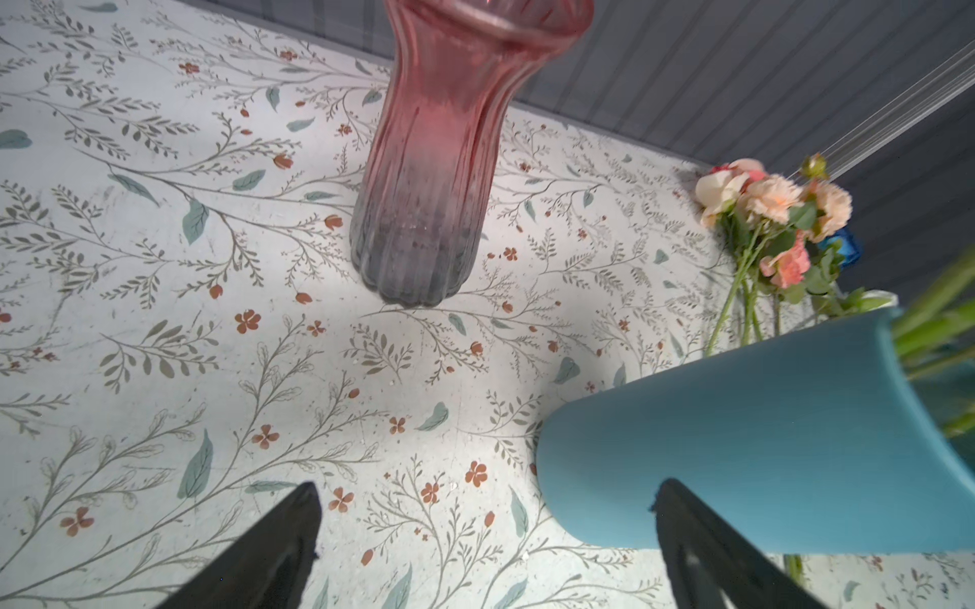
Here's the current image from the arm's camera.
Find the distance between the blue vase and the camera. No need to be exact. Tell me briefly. The camera is 119 mm from the blue vase.
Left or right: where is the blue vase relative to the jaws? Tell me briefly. That's right.
